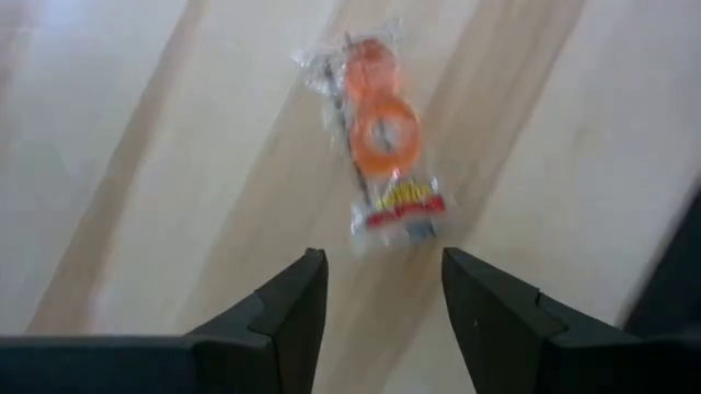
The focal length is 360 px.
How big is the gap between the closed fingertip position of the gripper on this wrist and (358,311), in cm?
2.4

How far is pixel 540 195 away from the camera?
120 millimetres

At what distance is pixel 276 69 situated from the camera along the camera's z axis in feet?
0.39

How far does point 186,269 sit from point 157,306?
1.7cm

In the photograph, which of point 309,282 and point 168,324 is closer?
point 309,282

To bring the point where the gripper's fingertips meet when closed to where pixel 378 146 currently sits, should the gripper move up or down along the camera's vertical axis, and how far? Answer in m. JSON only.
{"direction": "up", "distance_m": 0.037}

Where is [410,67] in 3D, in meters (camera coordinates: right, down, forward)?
(0.019, -0.045, 0.119)

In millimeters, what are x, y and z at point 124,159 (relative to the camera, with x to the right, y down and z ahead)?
(-78, -14, 120)

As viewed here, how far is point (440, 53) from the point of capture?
11.9 cm

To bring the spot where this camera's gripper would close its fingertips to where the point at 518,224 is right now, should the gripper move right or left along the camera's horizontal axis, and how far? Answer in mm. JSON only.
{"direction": "right", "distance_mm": 46}

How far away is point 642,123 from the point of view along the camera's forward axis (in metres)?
0.12

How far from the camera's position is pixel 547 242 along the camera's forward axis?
12.0cm

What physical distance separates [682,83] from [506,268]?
3.40 inches

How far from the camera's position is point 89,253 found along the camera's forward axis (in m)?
0.12

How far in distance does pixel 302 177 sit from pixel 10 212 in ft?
0.33

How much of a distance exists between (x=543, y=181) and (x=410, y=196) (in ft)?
0.15

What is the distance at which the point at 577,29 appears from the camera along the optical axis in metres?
0.12

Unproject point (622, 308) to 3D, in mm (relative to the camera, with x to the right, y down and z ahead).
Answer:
(93, 37, 121)

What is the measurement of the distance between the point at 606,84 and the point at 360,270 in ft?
0.34

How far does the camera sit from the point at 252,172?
0.12m

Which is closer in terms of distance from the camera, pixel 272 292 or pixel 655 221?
pixel 272 292

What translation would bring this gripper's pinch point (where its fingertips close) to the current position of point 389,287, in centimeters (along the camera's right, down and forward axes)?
(0.2, 1.0, 1.1)

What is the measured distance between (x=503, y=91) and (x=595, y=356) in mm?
93

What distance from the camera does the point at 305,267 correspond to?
0.09 metres
